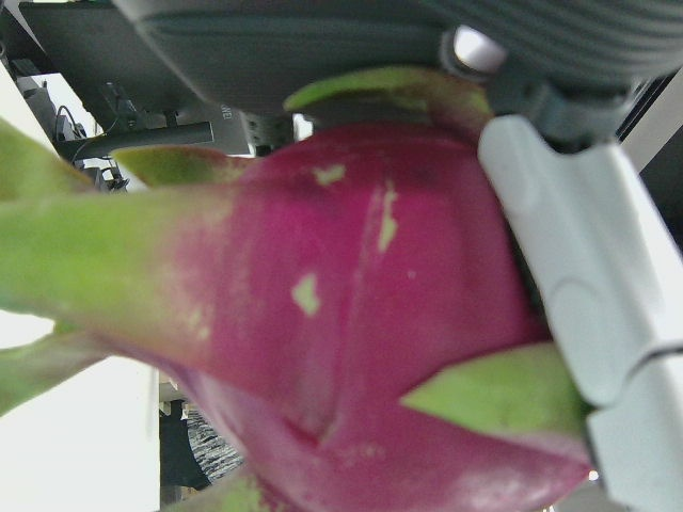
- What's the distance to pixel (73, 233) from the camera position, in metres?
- 0.103 metres or so.
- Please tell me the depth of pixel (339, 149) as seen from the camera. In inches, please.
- Estimated at 3.9 inches.
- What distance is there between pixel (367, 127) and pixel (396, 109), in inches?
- It's about 0.3 inches.
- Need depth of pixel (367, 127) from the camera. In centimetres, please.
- Looks like 10.4 centimetres.
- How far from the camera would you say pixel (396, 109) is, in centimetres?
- 10.4 centimetres.
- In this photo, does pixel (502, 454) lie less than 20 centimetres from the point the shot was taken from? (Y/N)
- Y
